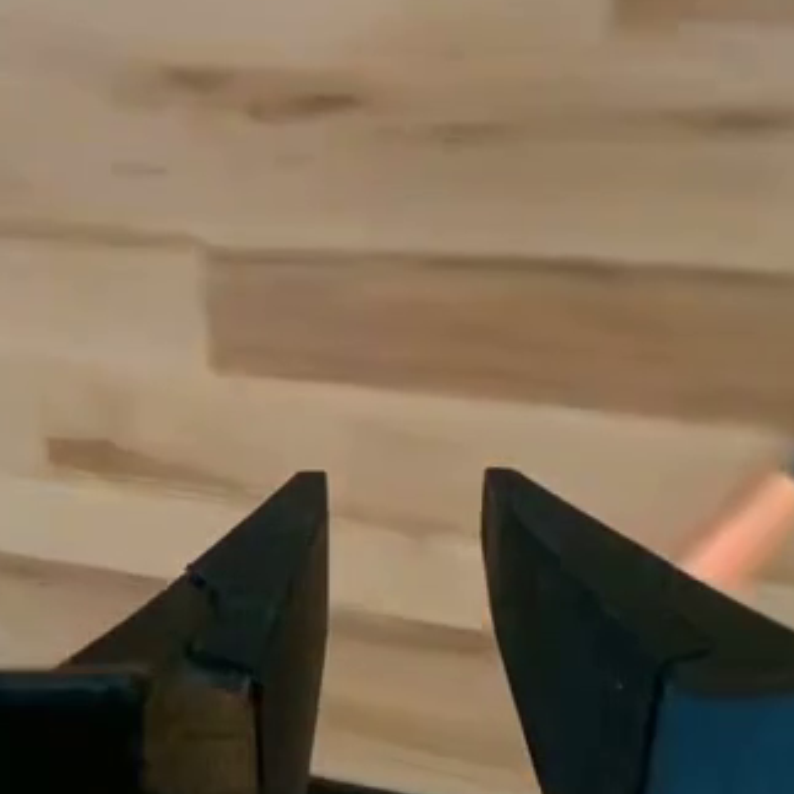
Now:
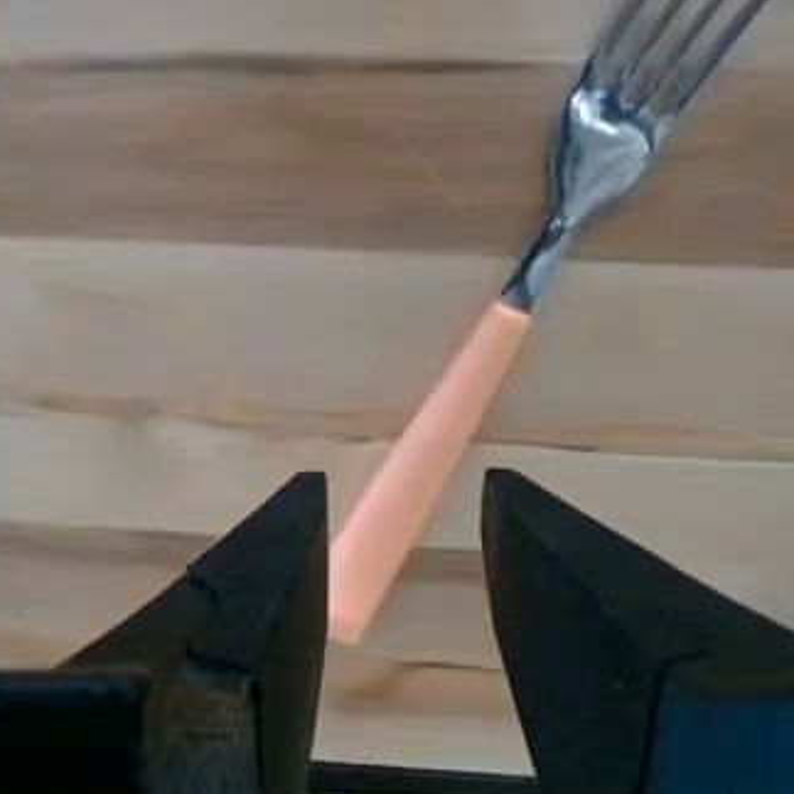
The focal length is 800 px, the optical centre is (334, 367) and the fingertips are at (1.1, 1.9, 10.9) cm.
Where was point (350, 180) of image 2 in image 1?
[649, 362]
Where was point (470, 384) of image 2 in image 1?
[747, 538]
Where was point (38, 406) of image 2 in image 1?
[340, 517]
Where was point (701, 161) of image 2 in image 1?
out of view
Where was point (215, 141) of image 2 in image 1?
[530, 324]
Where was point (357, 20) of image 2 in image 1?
[676, 237]
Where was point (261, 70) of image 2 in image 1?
[583, 272]
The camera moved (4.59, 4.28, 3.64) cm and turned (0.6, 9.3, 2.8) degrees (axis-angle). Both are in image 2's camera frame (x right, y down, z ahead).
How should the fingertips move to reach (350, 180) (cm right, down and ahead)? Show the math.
In image 1: (649, 362)
Lens distortion: small
With the camera's turn undone = (649, 362) rotated by (-0.6, -9.3, -2.8) degrees = (506, 359)
Parallax in y = 359 − 180 = 179 px
Pixels from centre = 359 − 367 = -8 px
Depth = (focal length × move down − pixels from centre × move ahead) / parallax = (800 × 4.28 − (-8) × 3.64) / 179 = (3424 − (-29.12)) / 179 = 3453.12 / 179 = 19.3 cm
Right of the camera = (x − centre x) × depth / focal length = (350 − 334) × 19.3 / 800 = 0.4 cm
Down from the camera = (y − centre y) × depth / focal length = (180 − 367) × 19.3 / 800 = -4.5 cm
Offset = (right, down, depth) − fingertips = (0.4, -4.5, 19.3) − (1.1, 1.9, 10.9) = (-0.7, -6.4, 8.4) cm
Between the fingers? no
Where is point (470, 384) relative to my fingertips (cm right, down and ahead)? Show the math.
In image 1: (747, 538)
Lens distortion: small
With the camera's turn undone = (747, 538) rotated by (-0.6, -9.3, -2.8) degrees = (602, 519)
Parallax in y = 519 − 384 = 135 px
Pixels from centre = 519 − 367 = 152 px
Depth = (focal length × move down − pixels from centre × move ahead) / parallax = (800 × 4.28 − 152 × 3.64) / 135 = (3424 − 553.28) / 135 = 2870.72 / 135 = 21.3 cm
Right of the camera = (x − centre x) × depth / focal length = (470 − 334) × 21.3 / 800 = 3.6 cm
Down from the camera = (y − centre y) × depth / focal length = (384 − 367) × 21.3 / 800 = 0.5 cm
Offset = (right, down, depth) − fingertips = (3.6, 0.5, 21.3) − (1.1, 1.9, 10.9) = (2.5, -1.4, 10.4) cm
Between the fingers? no
